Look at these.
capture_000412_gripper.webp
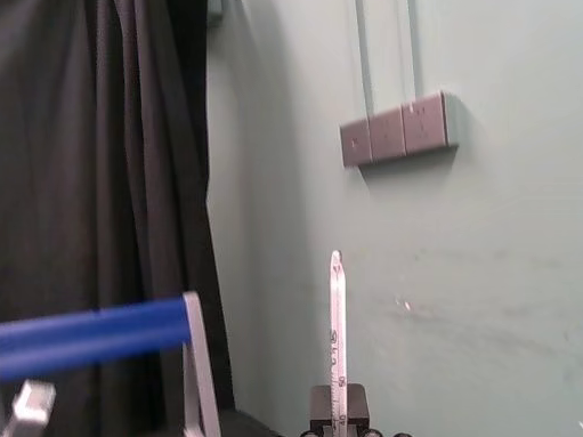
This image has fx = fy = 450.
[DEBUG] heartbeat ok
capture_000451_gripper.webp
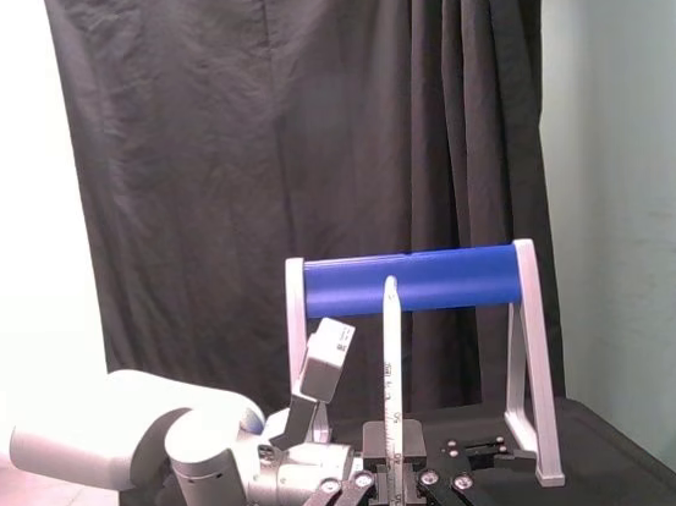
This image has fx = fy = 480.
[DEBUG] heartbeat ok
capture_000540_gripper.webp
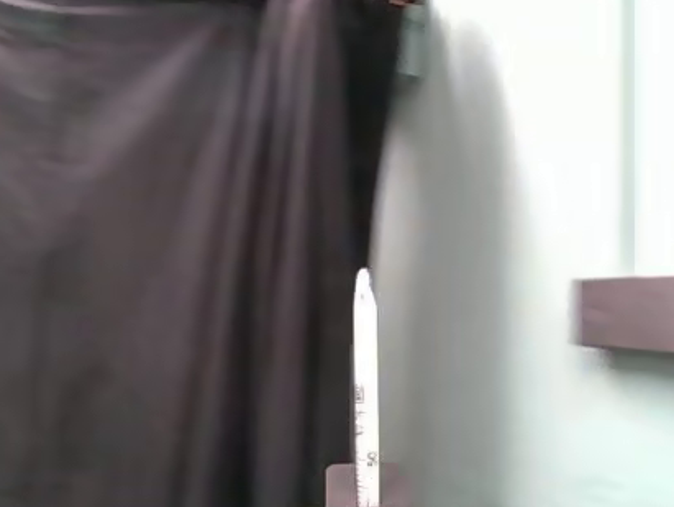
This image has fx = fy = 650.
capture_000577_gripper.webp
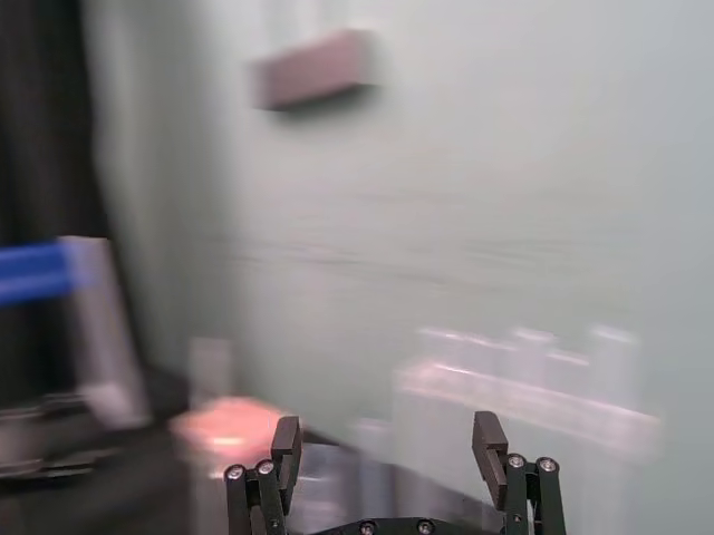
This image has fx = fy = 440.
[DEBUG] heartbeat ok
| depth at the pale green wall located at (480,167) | 65cm |
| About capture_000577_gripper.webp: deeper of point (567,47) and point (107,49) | point (107,49) |
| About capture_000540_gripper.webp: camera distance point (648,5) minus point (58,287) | -48cm |
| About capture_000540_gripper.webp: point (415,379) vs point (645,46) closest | point (645,46) |
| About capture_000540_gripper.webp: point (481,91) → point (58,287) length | 91cm |
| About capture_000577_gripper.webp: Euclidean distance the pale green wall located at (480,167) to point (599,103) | 17cm |
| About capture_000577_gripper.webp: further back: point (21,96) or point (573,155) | point (21,96) |
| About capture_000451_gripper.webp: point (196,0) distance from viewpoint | 135cm |
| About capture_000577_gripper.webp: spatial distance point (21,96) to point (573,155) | 98cm |
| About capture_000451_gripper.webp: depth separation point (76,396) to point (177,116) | 97cm |
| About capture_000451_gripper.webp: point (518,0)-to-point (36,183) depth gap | 58cm |
